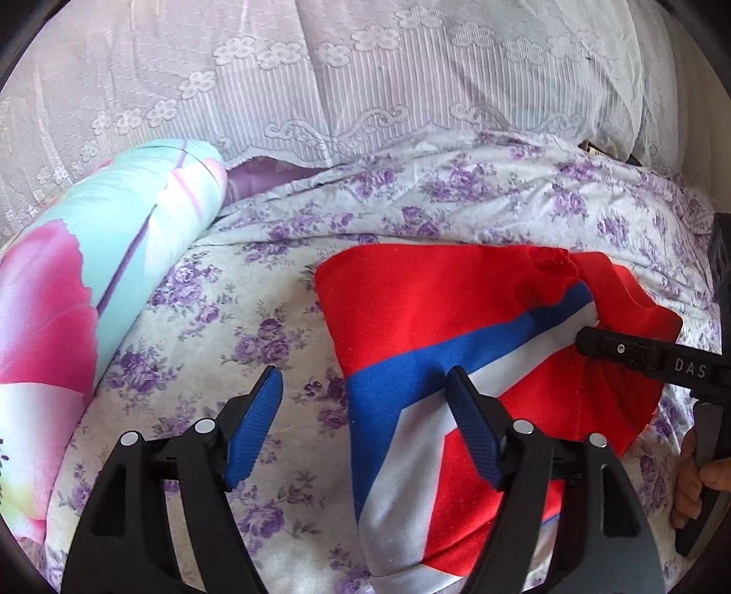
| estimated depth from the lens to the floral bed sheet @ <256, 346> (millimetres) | 176 |
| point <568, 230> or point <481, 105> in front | point <568, 230> |
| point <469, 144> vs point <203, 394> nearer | point <203, 394> |
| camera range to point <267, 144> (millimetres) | 292 |
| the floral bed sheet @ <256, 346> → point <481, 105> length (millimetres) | 320 |
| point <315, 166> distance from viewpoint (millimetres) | 308 |
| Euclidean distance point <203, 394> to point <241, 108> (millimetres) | 308 |
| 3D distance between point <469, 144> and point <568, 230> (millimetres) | 133 |
